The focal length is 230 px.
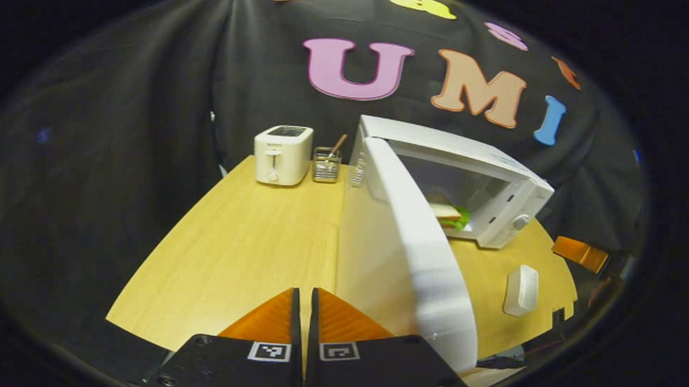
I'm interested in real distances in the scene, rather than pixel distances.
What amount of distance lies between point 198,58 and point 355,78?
483mm

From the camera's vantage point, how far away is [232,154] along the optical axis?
2.414ft

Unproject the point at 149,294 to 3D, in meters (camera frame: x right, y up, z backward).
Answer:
(-0.292, -0.172, -0.212)

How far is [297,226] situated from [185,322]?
304 mm

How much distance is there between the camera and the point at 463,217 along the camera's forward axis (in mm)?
446

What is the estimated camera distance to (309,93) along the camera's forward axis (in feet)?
2.130

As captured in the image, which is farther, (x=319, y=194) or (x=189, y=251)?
(x=319, y=194)

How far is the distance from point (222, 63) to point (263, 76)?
0.148 meters

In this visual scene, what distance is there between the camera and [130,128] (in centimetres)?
31.8

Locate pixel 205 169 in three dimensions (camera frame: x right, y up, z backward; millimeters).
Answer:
(-494, 108, -696)

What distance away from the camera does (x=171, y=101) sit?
432 mm

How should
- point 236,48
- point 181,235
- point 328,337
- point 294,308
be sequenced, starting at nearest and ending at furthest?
point 328,337
point 294,308
point 181,235
point 236,48

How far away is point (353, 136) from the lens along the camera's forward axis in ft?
2.400

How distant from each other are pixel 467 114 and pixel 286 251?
0.703 meters

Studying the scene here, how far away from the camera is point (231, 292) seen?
0.906 feet

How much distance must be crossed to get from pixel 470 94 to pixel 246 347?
0.805 m

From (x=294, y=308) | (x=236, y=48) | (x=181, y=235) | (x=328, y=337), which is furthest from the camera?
(x=236, y=48)

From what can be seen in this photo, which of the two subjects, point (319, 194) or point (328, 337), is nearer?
point (328, 337)

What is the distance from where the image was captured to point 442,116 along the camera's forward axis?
2.109 feet

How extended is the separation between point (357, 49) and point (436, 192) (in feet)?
1.677

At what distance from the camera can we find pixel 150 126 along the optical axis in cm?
38.0

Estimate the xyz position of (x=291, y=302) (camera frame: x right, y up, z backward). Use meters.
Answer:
(-0.028, -0.069, -0.109)

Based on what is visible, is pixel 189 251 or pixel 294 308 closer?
pixel 294 308
